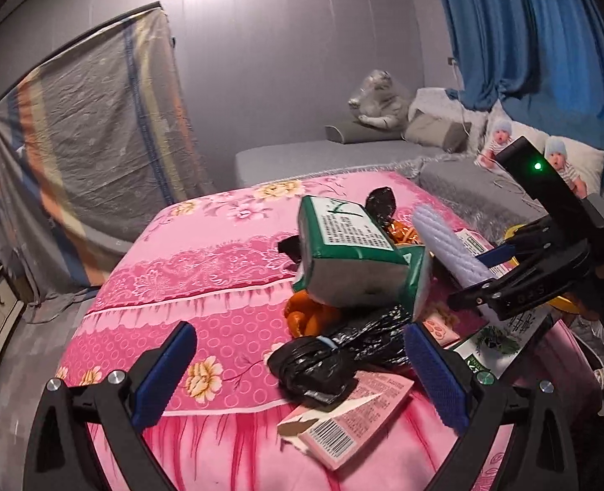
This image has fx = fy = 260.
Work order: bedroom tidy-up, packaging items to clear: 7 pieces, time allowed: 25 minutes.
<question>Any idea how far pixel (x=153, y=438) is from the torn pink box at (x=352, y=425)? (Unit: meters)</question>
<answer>0.187</answer>
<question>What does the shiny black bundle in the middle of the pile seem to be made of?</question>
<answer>Thin black plastic</answer>
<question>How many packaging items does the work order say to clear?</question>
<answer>The work order says to clear 7 pieces.</answer>
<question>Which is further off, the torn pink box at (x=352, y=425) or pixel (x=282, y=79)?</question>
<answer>pixel (x=282, y=79)</answer>
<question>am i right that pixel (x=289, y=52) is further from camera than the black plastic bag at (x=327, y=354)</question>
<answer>yes</answer>
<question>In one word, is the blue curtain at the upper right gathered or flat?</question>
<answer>Gathered</answer>
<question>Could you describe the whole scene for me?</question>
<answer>A bed with a pink floral cover has a jumble of packaging on it, including a green and white pack, black plastic and a pink box. Black gripper arms with blue pads reach in from the edges. Behind the bed are grey seating with cushions, a grey wall, a striped cloth hanging on the left and a blue curtain on the right.</answer>
